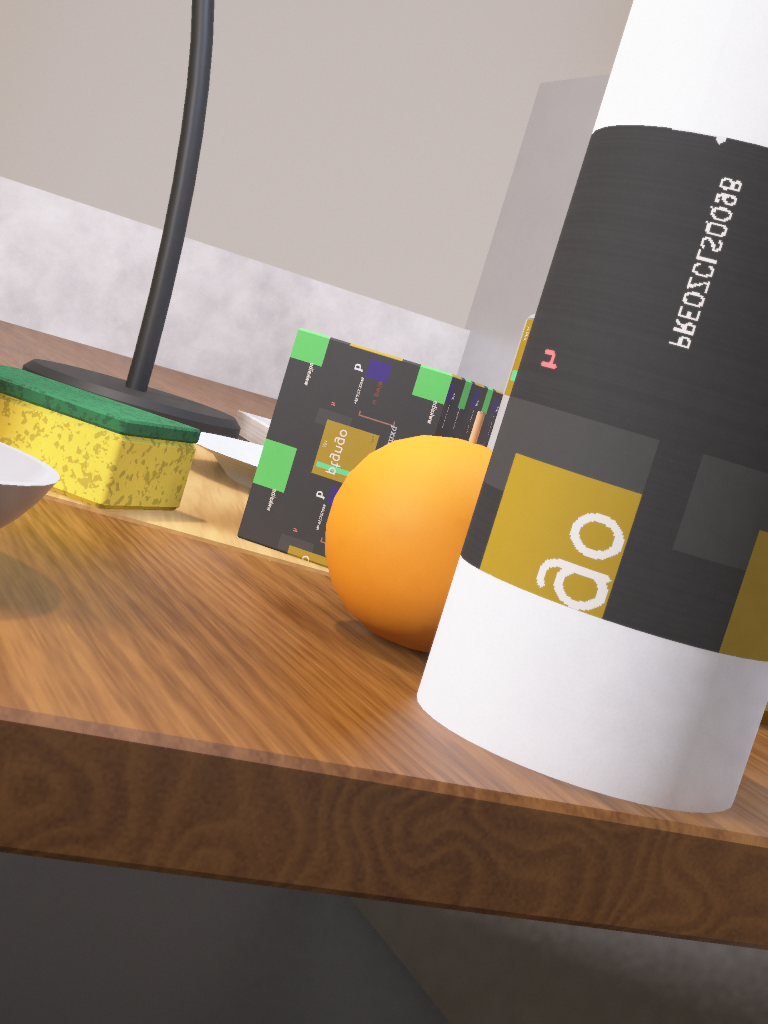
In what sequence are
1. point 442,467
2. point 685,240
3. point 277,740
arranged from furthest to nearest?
point 442,467 > point 685,240 > point 277,740

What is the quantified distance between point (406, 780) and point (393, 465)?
5.65 inches

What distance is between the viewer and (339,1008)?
64.14 inches

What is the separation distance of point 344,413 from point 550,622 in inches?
8.83

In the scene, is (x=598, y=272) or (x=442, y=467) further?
(x=442, y=467)

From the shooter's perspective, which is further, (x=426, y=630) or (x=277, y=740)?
(x=426, y=630)

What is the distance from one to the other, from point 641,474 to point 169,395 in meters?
0.714

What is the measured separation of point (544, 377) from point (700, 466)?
46 millimetres

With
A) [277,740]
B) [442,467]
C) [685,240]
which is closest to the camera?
[277,740]

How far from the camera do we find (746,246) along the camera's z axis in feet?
1.080

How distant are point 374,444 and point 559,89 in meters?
1.549

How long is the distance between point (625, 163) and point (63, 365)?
2.295 feet

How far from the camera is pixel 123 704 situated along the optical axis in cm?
29.5

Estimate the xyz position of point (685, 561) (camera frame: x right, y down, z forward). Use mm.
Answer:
(71, 12, 336)

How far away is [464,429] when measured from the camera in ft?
1.952

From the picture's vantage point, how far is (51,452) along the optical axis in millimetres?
535

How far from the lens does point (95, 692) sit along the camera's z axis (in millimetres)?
297

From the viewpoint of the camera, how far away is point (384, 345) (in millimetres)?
2000

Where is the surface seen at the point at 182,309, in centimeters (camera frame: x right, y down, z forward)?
(-26.4, -26.6, 188.1)

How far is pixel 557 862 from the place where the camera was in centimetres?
32.4

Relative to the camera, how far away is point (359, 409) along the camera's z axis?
1.804 feet

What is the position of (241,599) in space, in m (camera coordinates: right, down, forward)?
(-0.044, 0.027, 0.447)

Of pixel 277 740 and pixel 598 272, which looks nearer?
pixel 277 740
